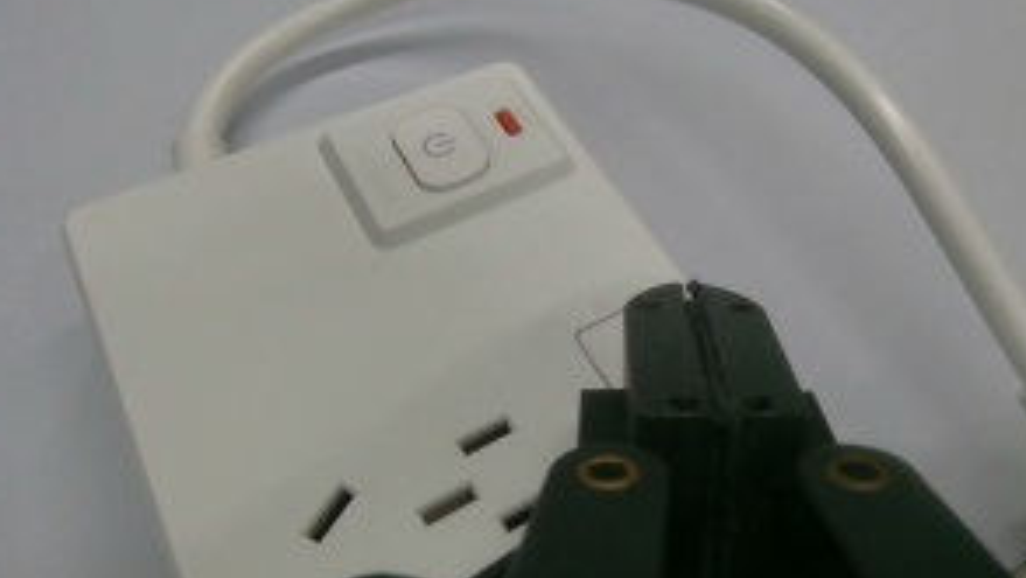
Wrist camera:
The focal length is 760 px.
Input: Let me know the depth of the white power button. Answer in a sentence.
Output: The white power button is at a depth of 14 cm.
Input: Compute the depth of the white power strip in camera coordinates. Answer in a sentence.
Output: The distance between the camera and the white power strip comes out to 12 cm.
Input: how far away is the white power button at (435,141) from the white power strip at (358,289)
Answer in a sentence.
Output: Going straight from the white power strip at (358,289) to the white power button at (435,141) covers 3 cm.
